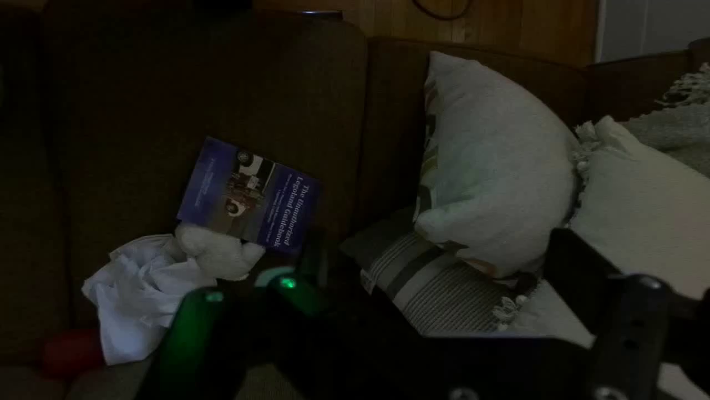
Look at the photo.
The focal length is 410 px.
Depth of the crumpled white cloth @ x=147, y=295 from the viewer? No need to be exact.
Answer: 69 cm
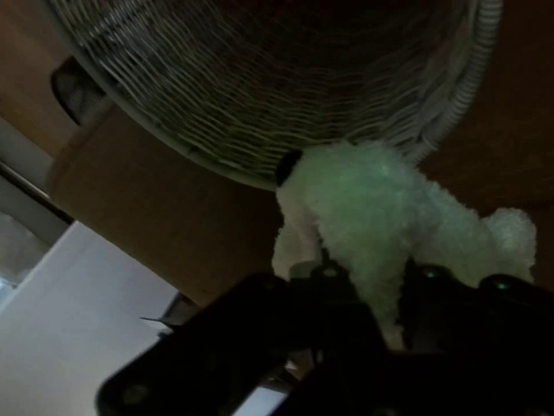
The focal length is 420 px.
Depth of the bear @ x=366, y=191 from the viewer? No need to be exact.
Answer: 17 cm
